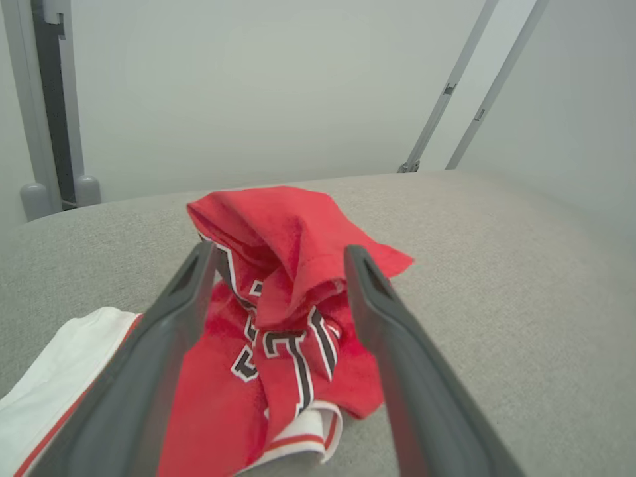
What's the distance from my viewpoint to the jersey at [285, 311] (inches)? Depth: 6.8 in.
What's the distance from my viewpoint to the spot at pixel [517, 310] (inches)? Depth: 15.3 in.
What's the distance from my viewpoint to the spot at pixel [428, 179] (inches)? Depth: 27.2 in.
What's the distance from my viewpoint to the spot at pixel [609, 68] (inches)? Depth: 30.5 in.
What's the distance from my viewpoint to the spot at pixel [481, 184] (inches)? Depth: 30.0 in.
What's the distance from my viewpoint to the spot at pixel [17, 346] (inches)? Depth: 7.8 in.
